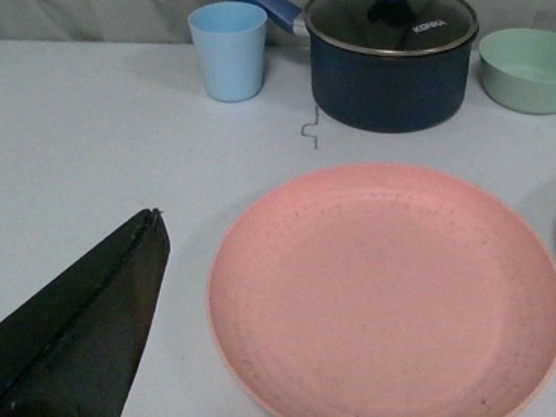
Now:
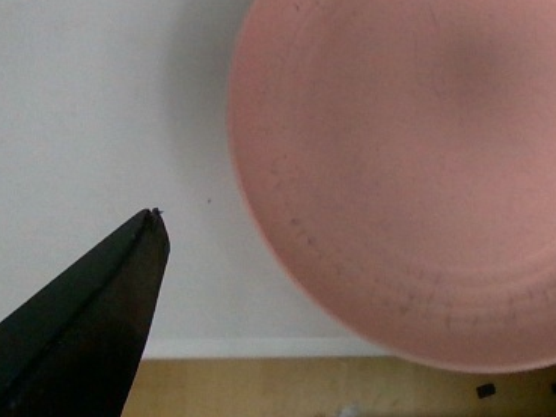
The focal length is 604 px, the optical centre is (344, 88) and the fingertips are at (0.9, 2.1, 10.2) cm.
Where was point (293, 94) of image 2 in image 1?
[256, 284]
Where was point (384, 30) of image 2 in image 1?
[326, 251]
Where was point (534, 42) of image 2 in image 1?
[433, 258]
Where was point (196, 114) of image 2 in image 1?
[184, 303]
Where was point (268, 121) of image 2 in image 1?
[236, 299]
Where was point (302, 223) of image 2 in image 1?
[251, 363]
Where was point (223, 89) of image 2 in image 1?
[205, 277]
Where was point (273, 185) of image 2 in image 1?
[234, 337]
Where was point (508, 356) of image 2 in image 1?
out of view
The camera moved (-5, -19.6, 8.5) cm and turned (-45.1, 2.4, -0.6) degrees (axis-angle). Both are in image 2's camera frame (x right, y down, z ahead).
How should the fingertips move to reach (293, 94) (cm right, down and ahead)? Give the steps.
In image 1: (256, 284)
Lens distortion: small
Without the rotation = (256, 284) rotated by (45.1, -2.4, 0.6) degrees = (222, -223)
Parallax in y = -223 - 94 = -317 px
Pixels from centre = -223 - 88 = -311 px
Depth = (focal length * move down - pixels from centre * move ahead) / parallax = (604 * (-19.6) - (-311) * 8.5) / (-317) = (-11838.4 - (-2643.5)) / (-317) = -9194.9 / (-317) = 29.0 cm
Right of the camera = (x - centre x) * depth / focal length = (293 - 344) * 29.0 / 604 = -2.4 cm
Down from the camera = (y - centre y) * depth / focal length = (94 - 88) * 29.0 / 604 = 0.3 cm
Offset = (right, down, depth) - fingertips = (-2.4, 0.3, 29.0) - (0.9, 2.1, 10.2) = (-3.3, -1.8, 18.8) cm
If I closed now, would that point be between the fingertips? no
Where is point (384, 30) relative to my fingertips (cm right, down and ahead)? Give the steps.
In image 1: (326, 251)
Lens distortion: small
Without the rotation = (326, 251) rotated by (45.1, -2.4, 0.6) degrees = (297, -261)
Parallax in y = -261 - 30 = -291 px
Pixels from centre = -261 - 88 = -349 px
Depth = (focal length * move down - pixels from centre * move ahead) / parallax = (604 * (-19.6) - (-349) * 8.5) / (-291) = (-11838.4 - (-2966.5)) / (-291) = -8871.9 / (-291) = 30.5 cm
Right of the camera = (x - centre x) * depth / focal length = (384 - 344) * 30.5 / 604 = 2.0 cm
Down from the camera = (y - centre y) * depth / focal length = (30 - 88) * 30.5 / 604 = -2.9 cm
Offset = (right, down, depth) - fingertips = (2.0, -2.9, 30.5) - (0.9, 2.1, 10.2) = (1.1, -5.0, 20.3) cm
If I closed now, would that point be between the fingertips? no
